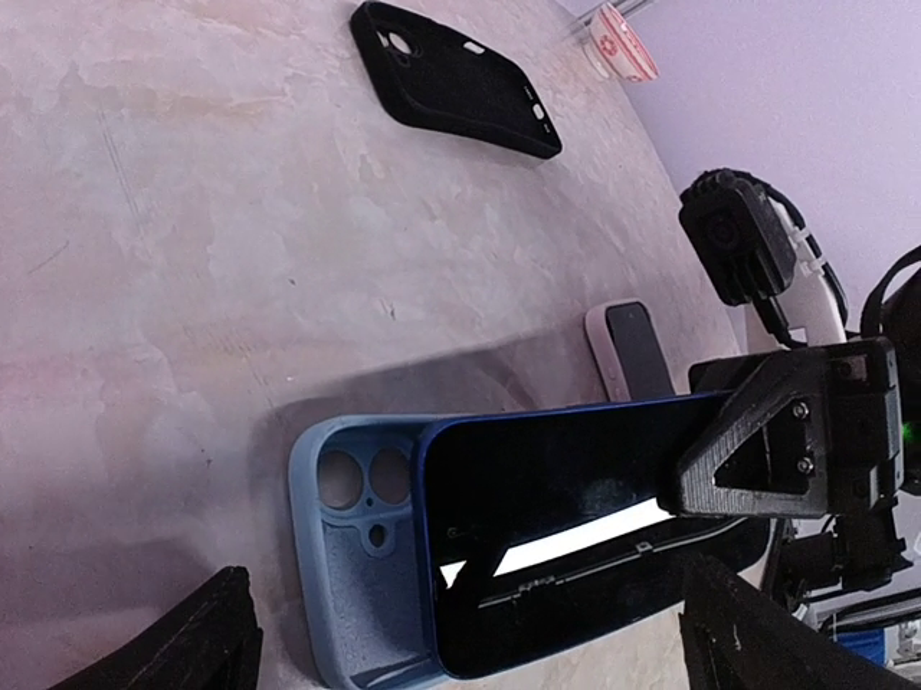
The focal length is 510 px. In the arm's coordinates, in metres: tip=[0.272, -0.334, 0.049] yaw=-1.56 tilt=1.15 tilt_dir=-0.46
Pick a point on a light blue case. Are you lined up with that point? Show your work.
Light blue case: pixel (363, 603)
Going straight down, the gripper lands at: (356, 595)
Error right in the picture ≈ 0.003 m
Error up in the picture ≈ -0.001 m
Picture right, in the arm's axes = (cos(yaw), sin(yaw)) = (cos(-1.56), sin(-1.56)) = (0.011, -1.000)
Picture up, in the arm's axes = (-sin(yaw), cos(yaw)) = (1.000, 0.011)
Move = error right × picture right + error up × picture up = 0.003 × (0.011, -1.000) + (-0.001) × (1.000, 0.011) = (-0.001, -0.003) m
New position = tip + move = (0.272, -0.334) + (-0.001, -0.003) = (0.271, -0.337) m
Distance to move = √((-0.001)² + (-0.003)²) = 0.003 m
Lined up (within 0.02 m)? 0.003 < 0.02, so yes
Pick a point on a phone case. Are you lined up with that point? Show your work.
Phone case: pixel (442, 82)
Going straight down, the gripper lands at: (356, 595)
Error right in the picture ≈ 0.020 m
Error up in the picture ≈ 0.230 m
Picture right, in the arm's axes = (cos(yaw), sin(yaw)) = (cos(-1.56), sin(-1.56)) = (0.011, -1.000)
Picture up, in the arm's axes = (-sin(yaw), cos(yaw)) = (1.000, 0.011)
Move = error right × picture right + error up × picture up = 0.020 × (0.011, -1.000) + 0.230 × (1.000, 0.011) = (0.230, -0.017) m
New position = tip + move = (0.272, -0.334) + (0.230, -0.017) = (0.502, -0.351) m
Distance to move = √(0.230² + (-0.017)²) = 0.231 m
Lined up (within 0.02 m)? 0.231 ≥ 0.02, so no
